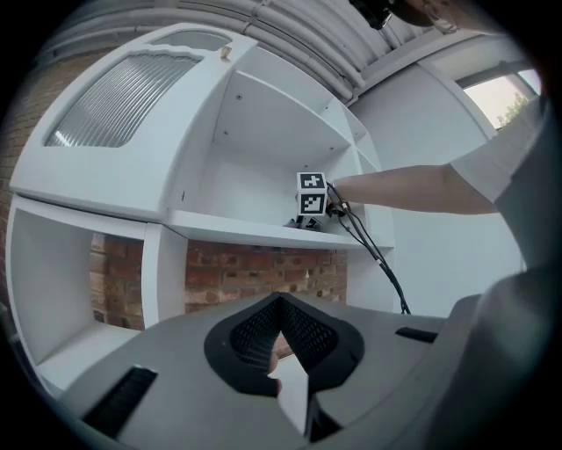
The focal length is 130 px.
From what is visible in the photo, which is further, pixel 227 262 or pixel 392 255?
pixel 392 255

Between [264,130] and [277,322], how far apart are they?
0.43 m

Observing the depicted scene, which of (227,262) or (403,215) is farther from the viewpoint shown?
(403,215)

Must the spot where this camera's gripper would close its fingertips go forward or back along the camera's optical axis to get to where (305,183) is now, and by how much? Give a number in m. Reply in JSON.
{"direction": "forward", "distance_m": 0.167}

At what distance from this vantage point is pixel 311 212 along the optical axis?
11.87 inches

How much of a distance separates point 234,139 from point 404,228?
755 millimetres

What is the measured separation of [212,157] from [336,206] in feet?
1.30

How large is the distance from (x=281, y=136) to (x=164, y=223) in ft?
1.27

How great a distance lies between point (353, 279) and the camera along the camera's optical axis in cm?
59.3

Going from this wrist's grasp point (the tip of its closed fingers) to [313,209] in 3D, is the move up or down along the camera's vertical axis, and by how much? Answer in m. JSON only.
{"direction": "up", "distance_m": 0.088}

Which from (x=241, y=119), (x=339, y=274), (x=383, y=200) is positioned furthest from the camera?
(x=339, y=274)

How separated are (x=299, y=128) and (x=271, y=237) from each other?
13.23 inches

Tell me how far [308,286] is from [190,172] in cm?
61.2

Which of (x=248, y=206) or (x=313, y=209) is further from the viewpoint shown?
(x=248, y=206)

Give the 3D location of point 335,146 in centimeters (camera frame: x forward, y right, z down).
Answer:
(38.3, 17.7, -25.9)

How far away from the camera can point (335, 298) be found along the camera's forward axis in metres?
0.69

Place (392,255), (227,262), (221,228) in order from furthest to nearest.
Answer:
(392,255) > (227,262) > (221,228)

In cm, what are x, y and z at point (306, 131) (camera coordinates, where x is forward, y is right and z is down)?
(33.4, 7.1, -27.0)

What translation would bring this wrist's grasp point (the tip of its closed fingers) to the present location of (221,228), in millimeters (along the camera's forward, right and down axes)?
(19, -69, -50)

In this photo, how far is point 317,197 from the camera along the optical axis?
274 millimetres

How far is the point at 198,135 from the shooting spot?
0.15 meters

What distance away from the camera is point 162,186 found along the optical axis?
88 mm

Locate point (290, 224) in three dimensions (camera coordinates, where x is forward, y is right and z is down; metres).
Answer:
(0.390, 0.026, -0.001)

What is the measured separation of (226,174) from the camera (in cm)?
38.3

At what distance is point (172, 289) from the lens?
0.472ft

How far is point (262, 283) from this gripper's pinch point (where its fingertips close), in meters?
0.40

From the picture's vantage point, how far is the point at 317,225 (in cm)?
38.3
